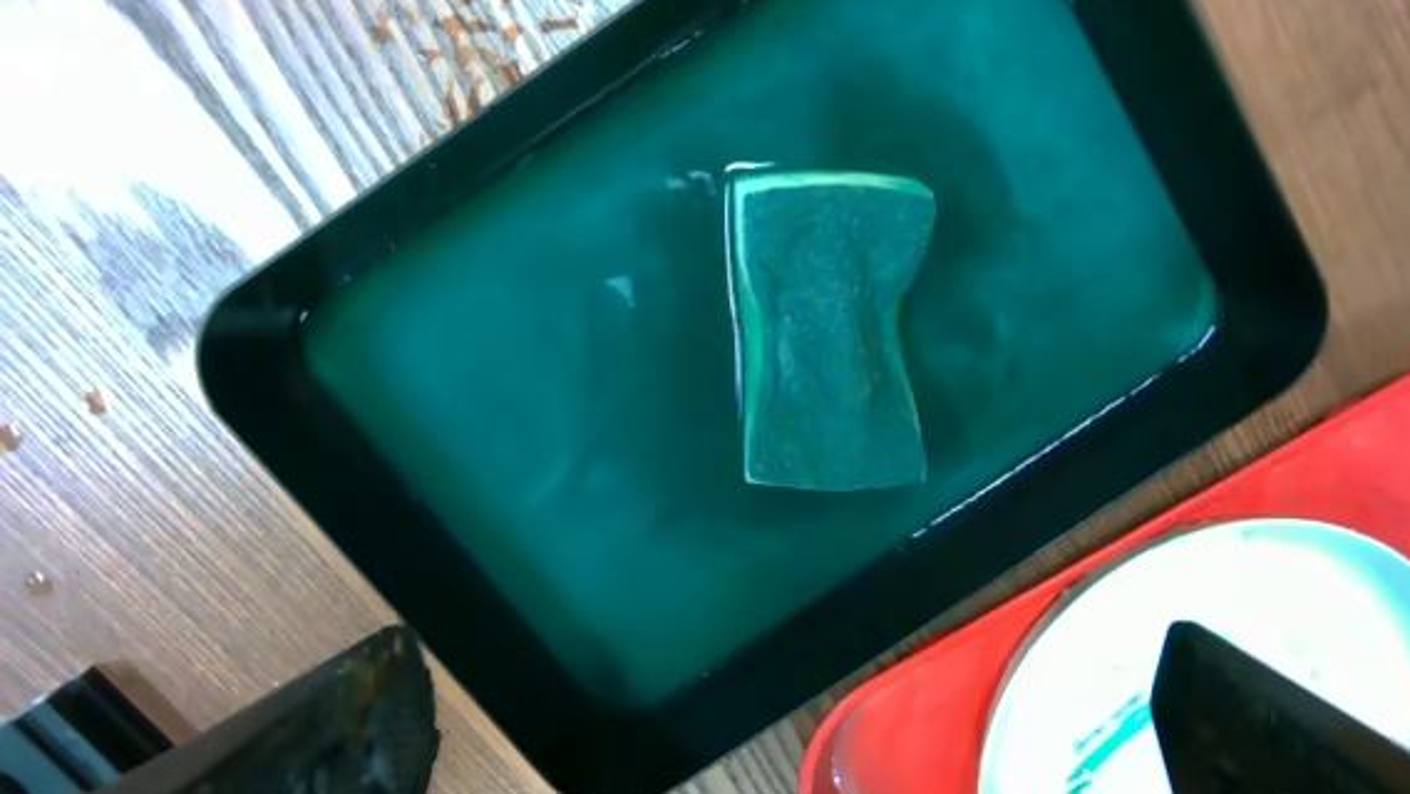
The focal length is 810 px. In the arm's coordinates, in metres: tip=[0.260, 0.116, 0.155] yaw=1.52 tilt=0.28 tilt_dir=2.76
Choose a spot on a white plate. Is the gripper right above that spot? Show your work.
White plate: at (1299, 589)
Where the gripper would land: (747, 406)
Error right in the image ≈ 0.200 m
Error up in the image ≈ -0.075 m
Image right, in the arm's axes = (cos(yaw), sin(yaw)) = (cos(1.52), sin(1.52)) = (0.051, 0.999)
Image up, in the arm's axes = (-sin(yaw), cos(yaw)) = (-0.999, 0.051)
Move = error right × image right + error up × image up = 0.200 × (0.051, 0.999) + (-0.075) × (-0.999, 0.051) = (0.085, 0.196) m
Target = tip + move = (0.260, 0.116) + (0.085, 0.196) = (0.345, 0.312) m
Distance to move = √(0.085² + 0.196²) = 0.214 m
Lined up (within 0.02 m)? 0.214 ≥ 0.02, so no
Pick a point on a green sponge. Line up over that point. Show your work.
Green sponge: at (830, 229)
Where the gripper would land: (747, 406)
Error right in the image ≈ 0.022 m
Error up in the image ≈ 0.052 m
Image right, in the arm's axes = (cos(yaw), sin(yaw)) = (cos(1.52), sin(1.52)) = (0.051, 0.999)
Image up, in the arm's axes = (-sin(yaw), cos(yaw)) = (-0.999, 0.051)
Move = error right × image right + error up × image up = 0.022 × (0.051, 0.999) + 0.052 × (-0.999, 0.051) = (-0.051, 0.025) m
Target = tip + move = (0.260, 0.116) + (-0.051, 0.025) = (0.209, 0.141) m
Distance to move = √((-0.051)² + 0.025²) = 0.057 m
Already lined up (within 0.02 m)? 0.057 ≥ 0.02, so no
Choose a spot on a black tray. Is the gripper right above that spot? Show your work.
Black tray: at (614, 753)
Where the gripper would land: (747, 406)
Error right in the image ≈ -0.046 m
Error up in the image ≈ -0.122 m
Image right, in the arm's axes = (cos(yaw), sin(yaw)) = (cos(1.52), sin(1.52)) = (0.051, 0.999)
Image up, in the arm's axes = (-sin(yaw), cos(yaw)) = (-0.999, 0.051)
Move = error right × image right + error up × image up = -0.046 × (0.051, 0.999) + (-0.122) × (-0.999, 0.051) = (0.120, -0.052) m
Target = tip + move = (0.260, 0.116) + (0.120, -0.052) = (0.380, 0.064) m
Distance to move = √(0.120² + (-0.052)²) = 0.131 m
Lined up (within 0.02 m)? 0.131 ≥ 0.02, so no
